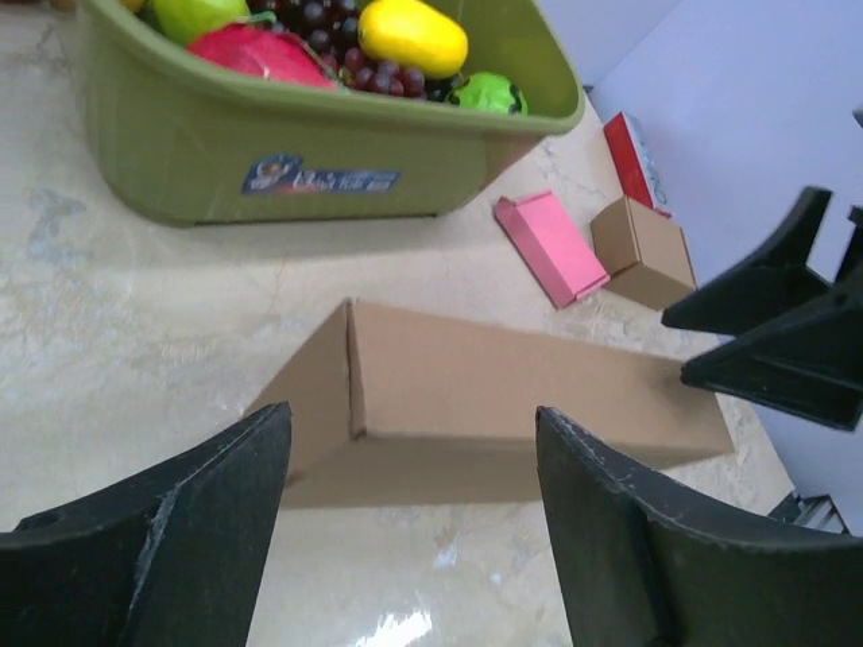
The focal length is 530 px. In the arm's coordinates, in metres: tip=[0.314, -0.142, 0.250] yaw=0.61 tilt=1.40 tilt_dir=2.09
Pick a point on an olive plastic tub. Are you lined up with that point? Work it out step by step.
Olive plastic tub: at (184, 128)
Spot straight below the gripper: (234, 533)
Offset right in the image ≈ -0.089 m
Offset up in the image ≈ 0.183 m
Image right, in the arm's axes = (cos(yaw), sin(yaw)) = (cos(0.61), sin(0.61)) = (0.820, 0.573)
Image up, in the arm's axes = (-sin(yaw), cos(yaw)) = (-0.573, 0.820)
Move = offset right × image right + offset up × image up = -0.089 × (0.820, 0.573) + 0.183 × (-0.573, 0.820) = (-0.178, 0.099) m
Goal = tip + move = (0.314, -0.142) + (-0.178, 0.099) = (0.136, -0.043) m
Distance to move = √((-0.178)² + 0.099²) = 0.204 m
Lined up (within 0.02 m)? 0.204 ≥ 0.02, so no
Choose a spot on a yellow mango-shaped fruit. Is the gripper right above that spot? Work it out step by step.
Yellow mango-shaped fruit: at (406, 33)
Spot straight below the gripper: (234, 533)
Offset right in the image ≈ 0.042 m
Offset up in the image ≈ 0.393 m
Image right, in the arm's axes = (cos(yaw), sin(yaw)) = (cos(0.61), sin(0.61)) = (0.820, 0.573)
Image up, in the arm's axes = (-sin(yaw), cos(yaw)) = (-0.573, 0.820)
Move = offset right × image right + offset up × image up = 0.042 × (0.820, 0.573) + 0.393 × (-0.573, 0.820) = (-0.191, 0.346) m
Goal = tip + move = (0.314, -0.142) + (-0.191, 0.346) = (0.123, 0.204) m
Distance to move = √((-0.191)² + 0.346²) = 0.395 m
Lined up (within 0.02 m)? 0.395 ≥ 0.02, so no
